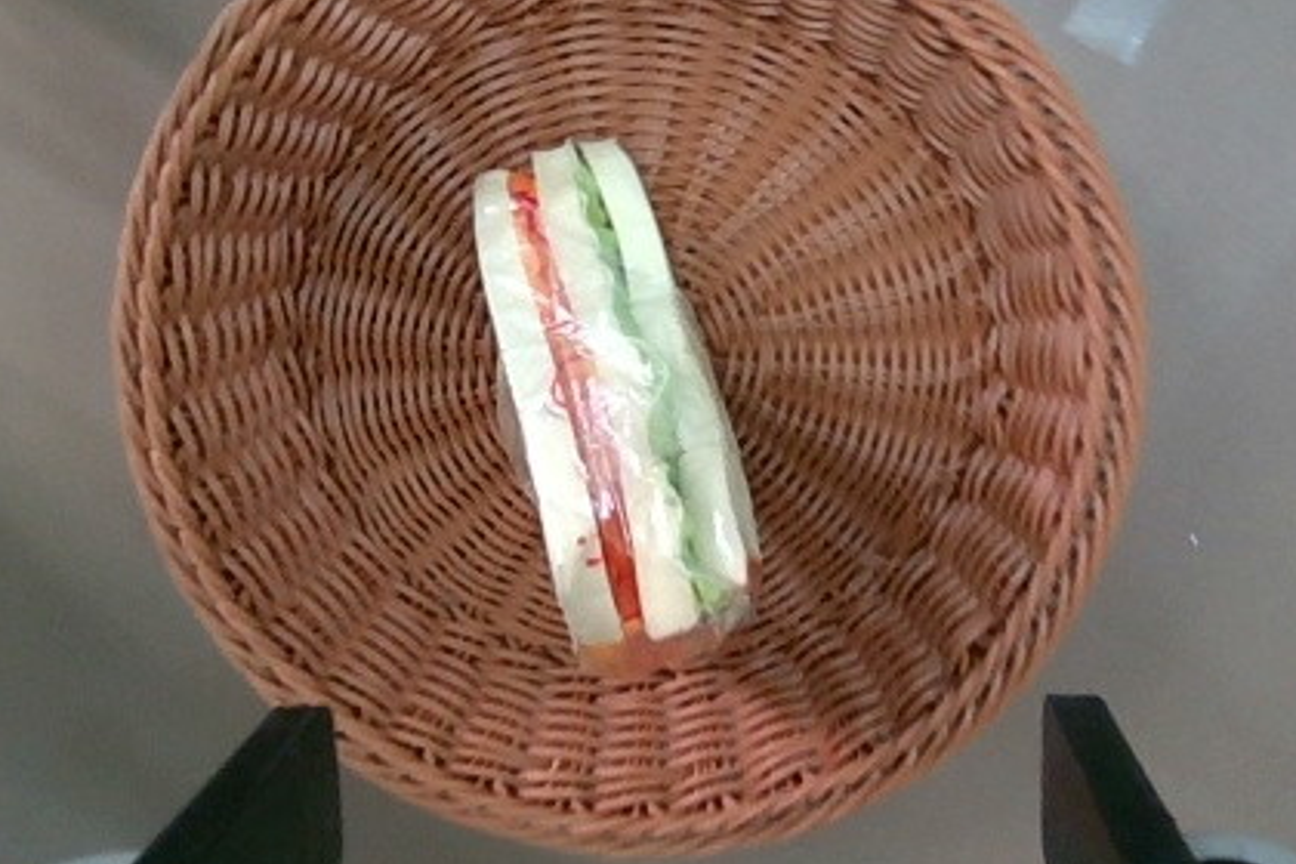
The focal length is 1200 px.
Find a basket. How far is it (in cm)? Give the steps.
Location: (1010, 140)
Edges: (228, 657), (1025, 37)
Span in pixels = sqrt((1025 - 228)^2 + (657 - 37)^2) = 1010 px
Actual span ≈ 29.2 cm
Depth = focal length * actual span / span in pixels = 1200 * 29.2 / 1010 = 34.7 cm
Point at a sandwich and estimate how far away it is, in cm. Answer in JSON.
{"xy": [609, 418], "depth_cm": 29.9}
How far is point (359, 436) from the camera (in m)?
0.39
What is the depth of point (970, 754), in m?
0.41
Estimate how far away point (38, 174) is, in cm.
39.0
